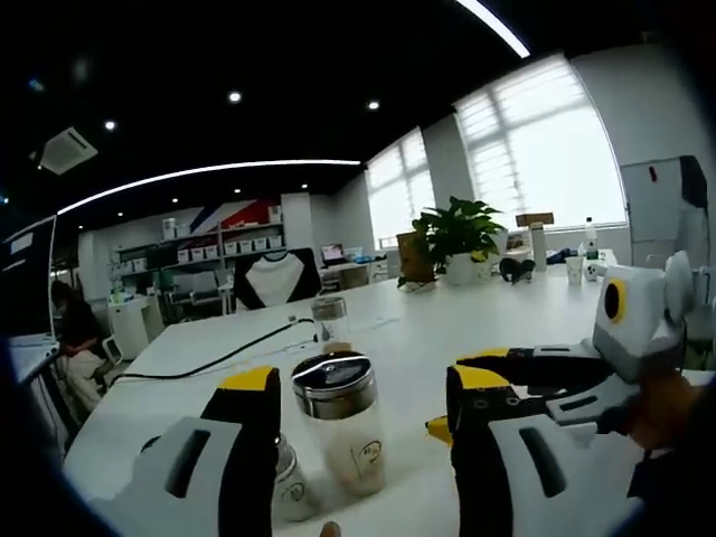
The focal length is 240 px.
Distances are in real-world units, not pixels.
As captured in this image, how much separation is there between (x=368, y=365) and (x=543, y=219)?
73.19 inches

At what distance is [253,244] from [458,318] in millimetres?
4925

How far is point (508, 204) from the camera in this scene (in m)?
2.112

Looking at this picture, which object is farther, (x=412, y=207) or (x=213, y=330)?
(x=412, y=207)

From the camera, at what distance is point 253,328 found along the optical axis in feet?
2.216

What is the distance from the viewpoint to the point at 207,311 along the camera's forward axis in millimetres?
3686

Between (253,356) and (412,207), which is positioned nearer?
(253,356)

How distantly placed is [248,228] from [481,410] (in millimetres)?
5344

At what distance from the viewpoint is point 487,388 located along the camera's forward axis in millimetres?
77

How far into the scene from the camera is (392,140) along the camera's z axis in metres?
3.526

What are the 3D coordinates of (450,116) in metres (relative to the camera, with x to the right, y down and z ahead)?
(1.084, -1.907, 2.433)

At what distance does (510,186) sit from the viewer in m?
2.041

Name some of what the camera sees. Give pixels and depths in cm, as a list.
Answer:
- white table (448, 324): 50.6 cm
- seasoning bottle (342, 431): 11.7 cm

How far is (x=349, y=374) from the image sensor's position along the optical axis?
0.425 feet

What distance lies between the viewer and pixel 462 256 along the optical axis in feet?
2.830

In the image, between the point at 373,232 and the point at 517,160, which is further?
the point at 373,232

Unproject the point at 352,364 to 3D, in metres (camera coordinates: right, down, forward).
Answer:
(-0.008, 0.063, 0.141)

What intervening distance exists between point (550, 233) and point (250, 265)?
2433 millimetres
